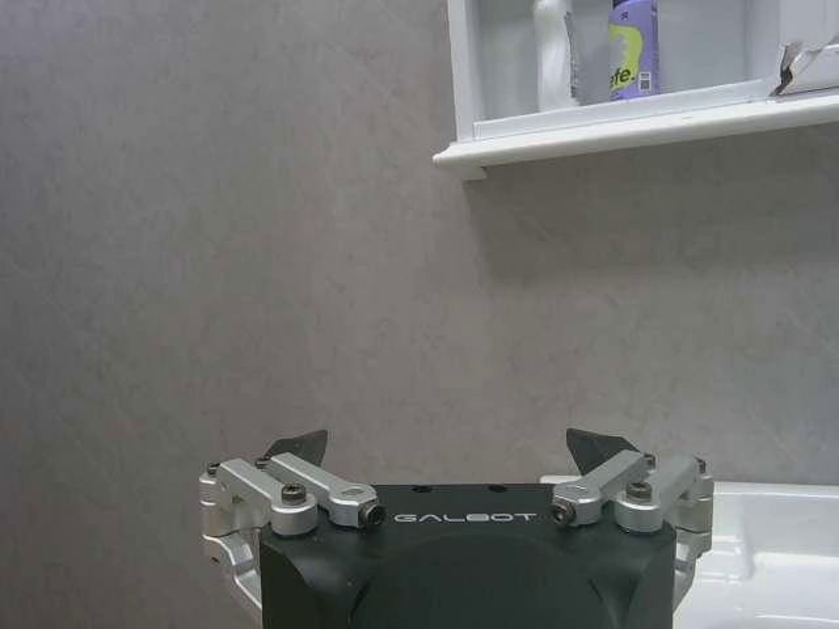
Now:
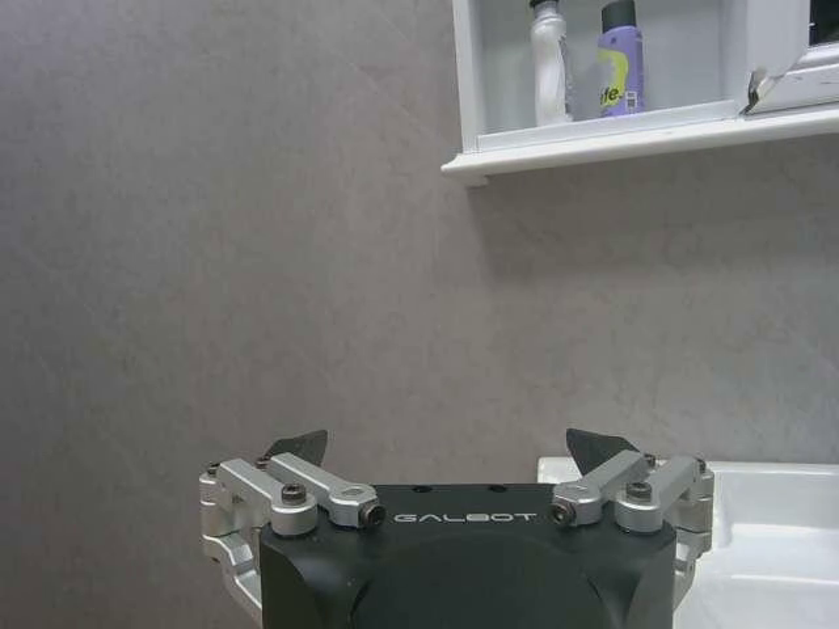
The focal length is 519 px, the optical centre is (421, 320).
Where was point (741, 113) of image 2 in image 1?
[772, 94]
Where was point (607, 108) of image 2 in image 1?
[618, 91]
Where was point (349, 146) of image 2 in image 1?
[335, 136]
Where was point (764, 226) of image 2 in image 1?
[792, 222]
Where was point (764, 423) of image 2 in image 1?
[791, 440]
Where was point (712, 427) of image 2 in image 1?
[732, 444]
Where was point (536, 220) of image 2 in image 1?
[539, 217]
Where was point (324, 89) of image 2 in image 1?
[308, 75]
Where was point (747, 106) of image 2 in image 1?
[779, 86]
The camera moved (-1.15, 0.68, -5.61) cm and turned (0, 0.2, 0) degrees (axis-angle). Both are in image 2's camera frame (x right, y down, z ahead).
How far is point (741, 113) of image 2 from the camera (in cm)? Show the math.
In image 1: (772, 94)
Lens distortion: small
Without the rotation = (772, 94) rotated by (0, -0.2, 0) degrees = (769, 95)
Disparity in x = 769 - 741 = 28 px
Pixels from centre = 769 - 421 = 348 px
Depth = (focal length × move right - pixels from centre × move ahead) / disparity = (519 × (-1.15) - 348 × (-5.61)) / 28 = (-596.85 - (-1952.28)) / 28 = 1355.43 / 28 = 48.4 cm
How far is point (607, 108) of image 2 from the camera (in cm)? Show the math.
In image 1: (618, 91)
Lens distortion: small
Without the rotation = (618, 91) rotated by (0, -0.2, 0) degrees = (616, 91)
Disparity in y = 91 - 108 = -17 px
Pixels from centre = 91 - 320 = -229 px
Depth = (focal length × move down - pixels from centre × move ahead) / disparity = (519 × 0.68 - (-229) × (-5.61)) / (-17) = (352.92 - 1284.69) / (-17) = -931.77 / (-17) = 54.8 cm
